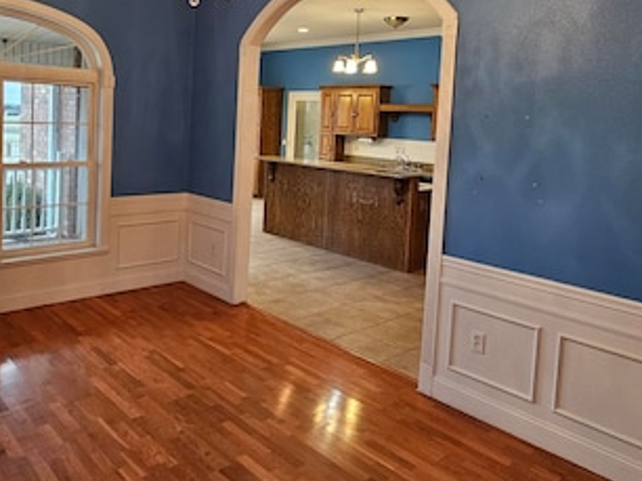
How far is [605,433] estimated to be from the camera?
3.10m

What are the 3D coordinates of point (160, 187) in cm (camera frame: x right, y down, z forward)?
(-143, -47, 486)

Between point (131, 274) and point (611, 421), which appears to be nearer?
point (611, 421)

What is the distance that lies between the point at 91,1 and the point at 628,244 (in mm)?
3821

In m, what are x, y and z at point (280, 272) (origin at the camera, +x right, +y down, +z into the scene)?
(-0.46, 0.28, 5.91)

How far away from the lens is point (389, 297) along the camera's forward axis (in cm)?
543

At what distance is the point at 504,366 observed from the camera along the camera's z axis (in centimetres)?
338

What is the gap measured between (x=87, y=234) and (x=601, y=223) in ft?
11.8

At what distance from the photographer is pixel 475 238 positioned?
11.2ft

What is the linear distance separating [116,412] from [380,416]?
4.58 feet

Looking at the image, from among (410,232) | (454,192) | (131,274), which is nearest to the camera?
(454,192)

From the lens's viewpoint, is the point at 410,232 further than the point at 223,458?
Yes

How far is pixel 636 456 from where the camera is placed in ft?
9.93

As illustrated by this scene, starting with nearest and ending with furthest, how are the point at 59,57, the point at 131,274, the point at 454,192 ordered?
the point at 454,192, the point at 59,57, the point at 131,274

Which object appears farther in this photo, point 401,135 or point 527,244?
point 401,135

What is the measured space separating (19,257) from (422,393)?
297cm

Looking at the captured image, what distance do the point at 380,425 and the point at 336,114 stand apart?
22.0 ft

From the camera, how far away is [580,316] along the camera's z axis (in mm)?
3088

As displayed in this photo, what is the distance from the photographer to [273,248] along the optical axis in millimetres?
6884

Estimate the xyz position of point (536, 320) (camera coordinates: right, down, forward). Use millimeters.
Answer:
(1029, 359, 3238)

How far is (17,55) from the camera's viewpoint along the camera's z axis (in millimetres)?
3817

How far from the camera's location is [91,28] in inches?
161

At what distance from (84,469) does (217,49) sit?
3.35m
